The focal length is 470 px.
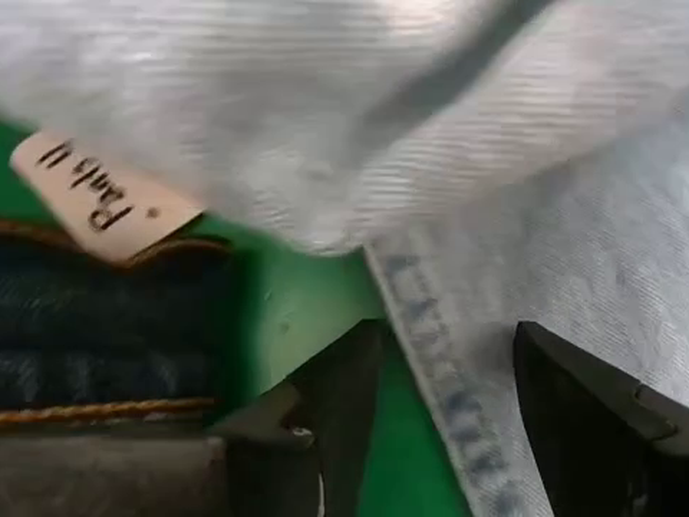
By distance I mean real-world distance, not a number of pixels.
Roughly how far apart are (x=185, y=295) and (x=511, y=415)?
8.3cm

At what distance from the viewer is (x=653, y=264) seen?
10.7 cm

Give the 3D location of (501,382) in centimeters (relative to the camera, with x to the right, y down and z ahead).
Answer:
(3.8, 3.0, 10.8)

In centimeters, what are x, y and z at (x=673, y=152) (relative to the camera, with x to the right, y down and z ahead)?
(8.4, -2.7, 11.1)

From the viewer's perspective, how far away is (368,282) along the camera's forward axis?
117 mm

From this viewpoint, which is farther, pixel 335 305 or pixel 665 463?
pixel 335 305

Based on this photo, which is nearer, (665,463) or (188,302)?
(665,463)

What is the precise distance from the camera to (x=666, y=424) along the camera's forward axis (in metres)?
0.06

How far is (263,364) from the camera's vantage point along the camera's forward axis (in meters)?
0.12

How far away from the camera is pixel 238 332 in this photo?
0.12 meters

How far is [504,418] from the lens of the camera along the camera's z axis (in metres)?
0.11

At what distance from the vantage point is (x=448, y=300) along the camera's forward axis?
0.364 ft

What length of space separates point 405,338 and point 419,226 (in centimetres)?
2.8

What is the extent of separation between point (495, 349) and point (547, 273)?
0.02 m

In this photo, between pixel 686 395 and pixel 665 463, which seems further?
pixel 686 395

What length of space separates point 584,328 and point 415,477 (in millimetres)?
54

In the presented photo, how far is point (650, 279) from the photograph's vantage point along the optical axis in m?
0.11

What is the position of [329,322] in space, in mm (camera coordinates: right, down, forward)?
(-3, 16, 117)

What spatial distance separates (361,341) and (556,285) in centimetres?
5.3

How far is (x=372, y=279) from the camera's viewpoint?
0.383 feet
